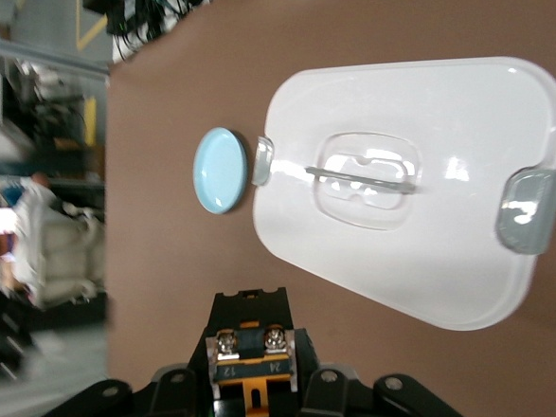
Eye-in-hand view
Q: Depth to the switch near column 252, row 364, please. Measure in mm. Roughly is fine. Tell me briefly.
A: Around 114 millimeters.
Q: Calculate the distance from point column 161, row 262 to the switch near column 252, row 364. Measure in mm. Roughly is fine. Tell me briefly.
A: ~944 millimeters
Q: Point column 544, row 44 — depth, in mm? Roughly is fine. Tell me briefly.
A: Roughly 395 millimeters from the viewpoint.
